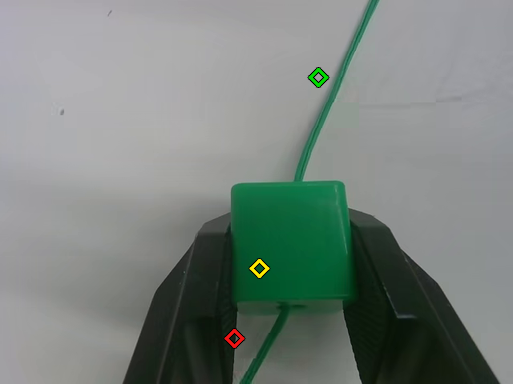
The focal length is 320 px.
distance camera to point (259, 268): 7.1 cm.
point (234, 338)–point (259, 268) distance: 2.1 cm.
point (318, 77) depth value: 12.3 cm.
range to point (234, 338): 7.8 cm.
